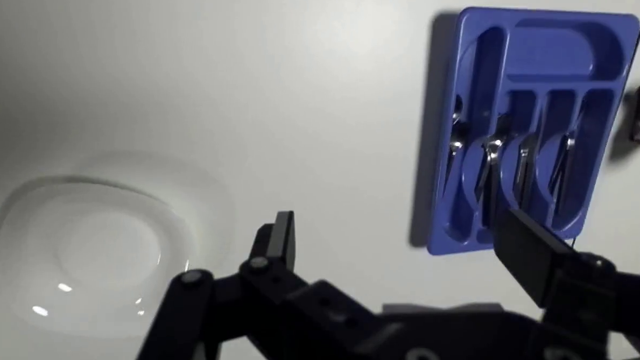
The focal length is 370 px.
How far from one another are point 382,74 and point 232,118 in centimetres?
20.5

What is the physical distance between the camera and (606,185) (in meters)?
0.665

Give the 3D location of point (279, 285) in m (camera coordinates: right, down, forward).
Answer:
(-0.012, 0.030, 0.105)

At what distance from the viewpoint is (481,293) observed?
691 mm

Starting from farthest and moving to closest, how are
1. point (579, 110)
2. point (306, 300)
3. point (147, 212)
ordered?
point (579, 110) > point (147, 212) > point (306, 300)

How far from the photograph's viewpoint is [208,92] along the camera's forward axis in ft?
1.462

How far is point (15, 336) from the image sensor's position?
0.501m

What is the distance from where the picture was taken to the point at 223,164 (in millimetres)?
482

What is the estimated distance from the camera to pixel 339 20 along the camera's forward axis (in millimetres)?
451

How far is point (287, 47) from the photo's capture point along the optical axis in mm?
448

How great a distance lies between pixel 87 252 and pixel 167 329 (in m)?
0.474

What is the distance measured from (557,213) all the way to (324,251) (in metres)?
0.406

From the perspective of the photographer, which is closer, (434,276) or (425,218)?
(425,218)

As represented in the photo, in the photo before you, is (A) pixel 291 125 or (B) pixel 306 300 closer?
(B) pixel 306 300

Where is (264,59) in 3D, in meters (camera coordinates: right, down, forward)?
(-0.068, -0.146, 0.447)

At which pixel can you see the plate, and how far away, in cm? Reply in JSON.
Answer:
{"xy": [106, 255], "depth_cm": 48.8}

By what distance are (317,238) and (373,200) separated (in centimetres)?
10.1

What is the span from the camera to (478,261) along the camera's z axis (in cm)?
65.8
